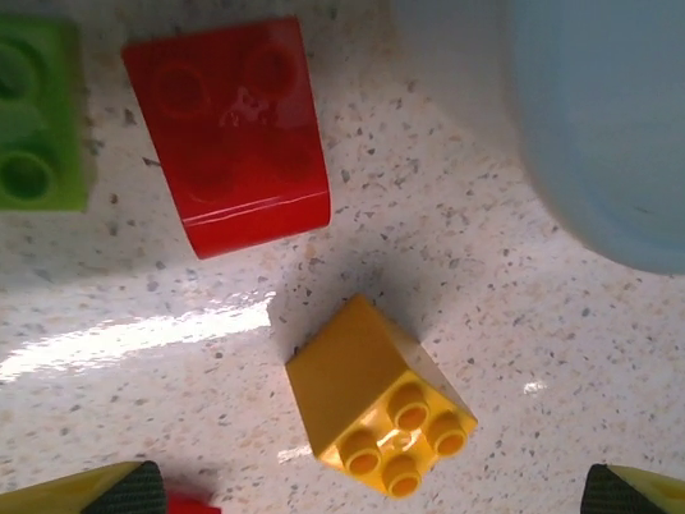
<question>In camera-relative terms, what left/right, up/down and forward/back movement carries the orange-yellow plastic brick at 381,412 to the position of the red lego at 225,95?</question>
<answer>left by 30 mm, up by 64 mm and back by 25 mm</answer>
<question>Assess: is the red lego at 225,95 narrow enough for a finger spread of 70 mm? (yes/no)</question>
<answer>yes</answer>
